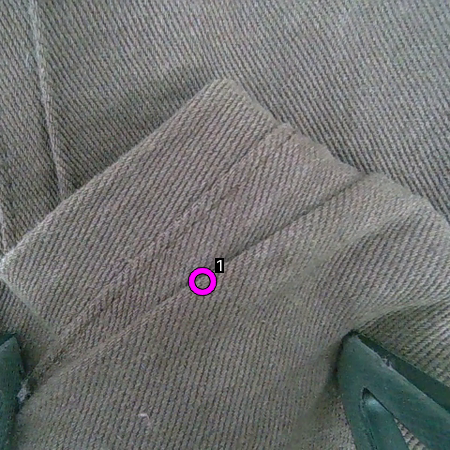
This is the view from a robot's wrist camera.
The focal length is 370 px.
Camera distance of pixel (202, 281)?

roughly 88 millimetres

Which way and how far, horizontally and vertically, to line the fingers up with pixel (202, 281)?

right 6 millimetres, then up 21 millimetres

